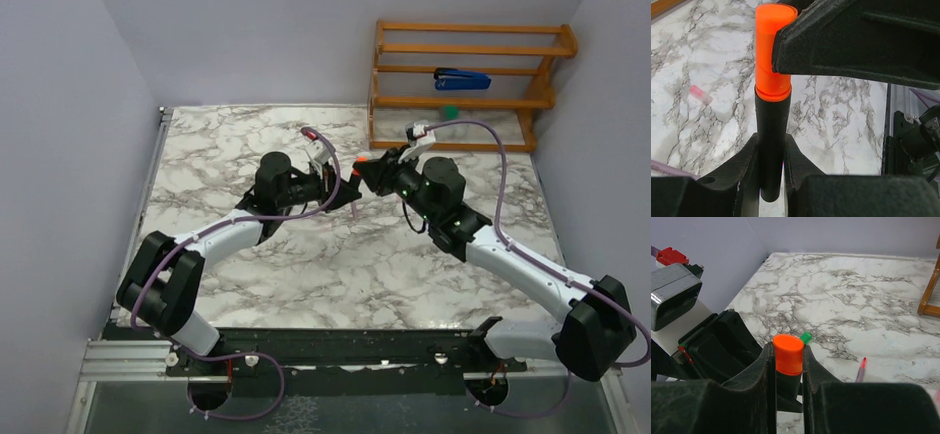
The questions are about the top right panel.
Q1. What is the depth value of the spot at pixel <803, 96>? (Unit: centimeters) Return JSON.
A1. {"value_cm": 46.9}

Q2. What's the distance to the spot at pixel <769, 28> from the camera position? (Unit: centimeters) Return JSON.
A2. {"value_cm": 7.8}

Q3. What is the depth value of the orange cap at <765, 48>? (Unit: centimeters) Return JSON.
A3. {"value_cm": 8.2}

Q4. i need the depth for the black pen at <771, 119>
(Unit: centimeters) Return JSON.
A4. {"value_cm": 10.1}

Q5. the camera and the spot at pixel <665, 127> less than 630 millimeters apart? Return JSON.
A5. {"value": true}

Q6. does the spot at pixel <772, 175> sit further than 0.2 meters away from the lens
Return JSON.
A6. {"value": false}

